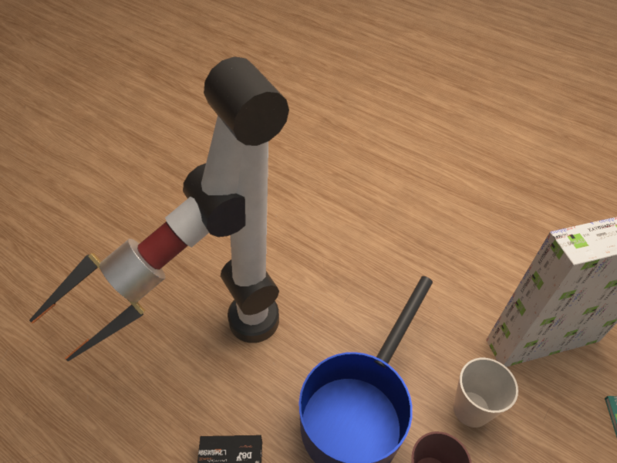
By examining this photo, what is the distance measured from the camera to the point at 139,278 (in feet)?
2.242

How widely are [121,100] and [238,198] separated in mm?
864

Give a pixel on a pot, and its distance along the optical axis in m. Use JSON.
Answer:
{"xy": [359, 400], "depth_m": 0.885}

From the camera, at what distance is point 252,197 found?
691 mm

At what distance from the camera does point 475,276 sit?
1.052 metres

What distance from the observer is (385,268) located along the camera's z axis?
1061 mm

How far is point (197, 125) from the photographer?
1.329 m

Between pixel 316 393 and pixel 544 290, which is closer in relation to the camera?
pixel 544 290

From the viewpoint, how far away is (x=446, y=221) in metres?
1.142

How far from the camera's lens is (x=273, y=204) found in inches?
45.90

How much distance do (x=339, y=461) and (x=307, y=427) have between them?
12.5 cm

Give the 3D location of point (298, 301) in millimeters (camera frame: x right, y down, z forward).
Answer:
(-20, 134, 1010)

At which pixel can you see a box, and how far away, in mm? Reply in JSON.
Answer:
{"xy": [561, 295], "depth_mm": 752}

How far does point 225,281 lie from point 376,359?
27.7cm

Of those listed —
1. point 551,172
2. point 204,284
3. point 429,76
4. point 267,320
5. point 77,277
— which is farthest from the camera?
point 429,76

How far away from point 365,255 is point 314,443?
42.9 centimetres

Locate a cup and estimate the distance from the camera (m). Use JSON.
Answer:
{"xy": [483, 392], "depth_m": 0.882}

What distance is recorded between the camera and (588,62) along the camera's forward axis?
1535mm

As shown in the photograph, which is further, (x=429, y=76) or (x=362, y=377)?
(x=429, y=76)

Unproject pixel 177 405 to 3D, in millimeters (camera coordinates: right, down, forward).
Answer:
(-218, 290, 879)
